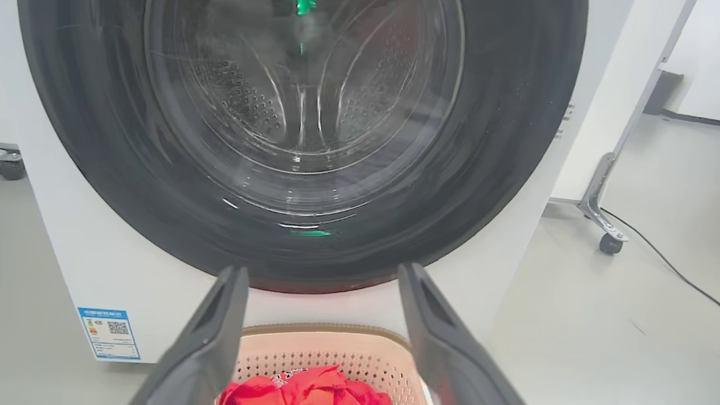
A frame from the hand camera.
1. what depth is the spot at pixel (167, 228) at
33.9 cm
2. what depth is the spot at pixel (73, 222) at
37.4 cm
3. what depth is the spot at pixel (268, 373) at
46.7 cm
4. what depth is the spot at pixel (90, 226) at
38.0 cm
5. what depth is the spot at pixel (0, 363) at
44.2 cm
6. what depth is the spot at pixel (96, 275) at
41.8 cm
